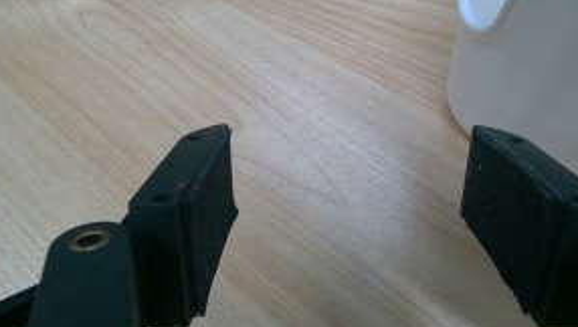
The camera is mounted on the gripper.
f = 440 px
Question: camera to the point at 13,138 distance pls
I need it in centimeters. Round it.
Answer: 17 cm

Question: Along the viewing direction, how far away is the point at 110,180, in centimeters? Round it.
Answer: 16 cm

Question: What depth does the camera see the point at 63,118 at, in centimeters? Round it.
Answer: 17 cm

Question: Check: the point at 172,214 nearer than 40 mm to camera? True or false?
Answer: False

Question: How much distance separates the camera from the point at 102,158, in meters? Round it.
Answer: 0.16 m

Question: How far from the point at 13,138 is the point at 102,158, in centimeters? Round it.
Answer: 4 cm

